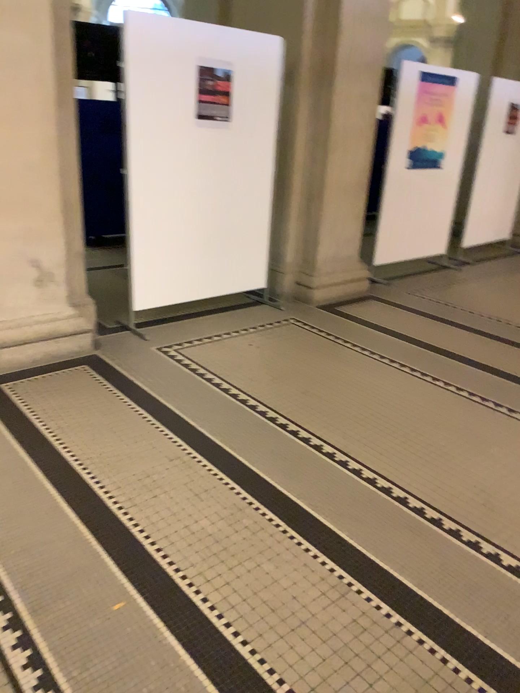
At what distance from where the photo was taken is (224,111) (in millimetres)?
3863

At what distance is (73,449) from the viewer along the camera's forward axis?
254 centimetres

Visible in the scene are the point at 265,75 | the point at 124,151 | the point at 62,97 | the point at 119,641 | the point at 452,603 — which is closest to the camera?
the point at 119,641

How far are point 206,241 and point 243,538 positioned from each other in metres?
2.56

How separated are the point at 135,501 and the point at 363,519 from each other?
882 mm

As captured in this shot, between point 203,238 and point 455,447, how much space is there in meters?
2.29

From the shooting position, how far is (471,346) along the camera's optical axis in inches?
160

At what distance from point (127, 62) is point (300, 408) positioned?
7.52ft

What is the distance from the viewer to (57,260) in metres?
3.33

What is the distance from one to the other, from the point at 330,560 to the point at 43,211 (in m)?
2.38

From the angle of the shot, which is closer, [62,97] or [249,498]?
[249,498]

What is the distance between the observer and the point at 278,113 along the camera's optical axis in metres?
4.37

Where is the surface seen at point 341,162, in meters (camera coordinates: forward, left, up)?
(4.57, -0.65, 1.40)

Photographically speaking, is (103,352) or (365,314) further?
(365,314)

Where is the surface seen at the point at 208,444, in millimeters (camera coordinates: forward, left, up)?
(2650, 232, -484)

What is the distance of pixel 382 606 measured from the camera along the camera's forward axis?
182cm

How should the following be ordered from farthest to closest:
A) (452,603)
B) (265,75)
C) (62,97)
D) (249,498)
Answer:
(265,75) > (62,97) > (249,498) > (452,603)

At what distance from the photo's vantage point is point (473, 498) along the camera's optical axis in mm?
2410

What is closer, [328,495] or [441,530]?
[441,530]

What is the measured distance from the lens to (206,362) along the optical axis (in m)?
3.51

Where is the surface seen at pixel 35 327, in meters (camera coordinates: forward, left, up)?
(3.32, 1.29, 0.07)

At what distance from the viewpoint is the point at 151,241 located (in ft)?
12.9

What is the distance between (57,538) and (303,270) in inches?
128
